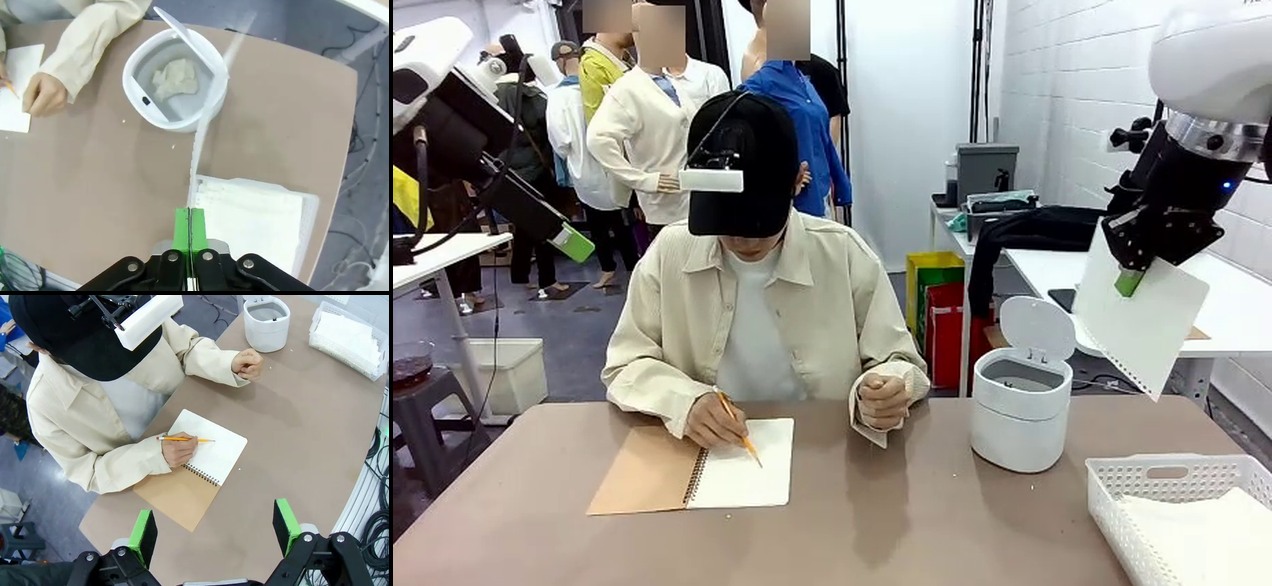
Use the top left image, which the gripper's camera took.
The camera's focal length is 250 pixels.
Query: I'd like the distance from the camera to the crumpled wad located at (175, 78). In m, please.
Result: 0.407 metres
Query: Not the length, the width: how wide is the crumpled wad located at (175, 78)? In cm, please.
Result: 7.9 centimetres
